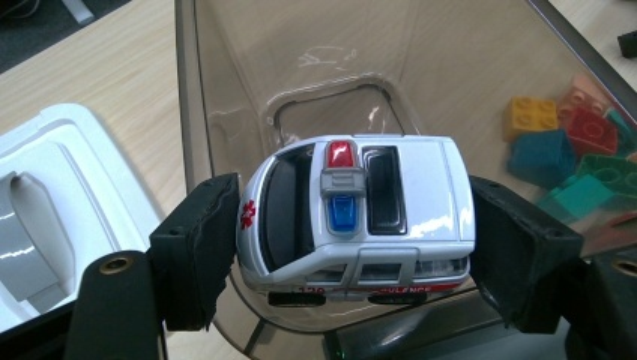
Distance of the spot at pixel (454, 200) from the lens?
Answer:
Its depth is about 7.9 cm.
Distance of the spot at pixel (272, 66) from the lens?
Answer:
Its depth is about 27.3 cm.
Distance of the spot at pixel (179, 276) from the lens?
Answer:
Its depth is about 6.9 cm.
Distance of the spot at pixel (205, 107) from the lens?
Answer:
Its depth is about 13.6 cm.
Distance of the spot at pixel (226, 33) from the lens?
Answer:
Its depth is about 22.3 cm.
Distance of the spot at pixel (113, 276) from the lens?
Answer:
Its depth is about 6.2 cm.
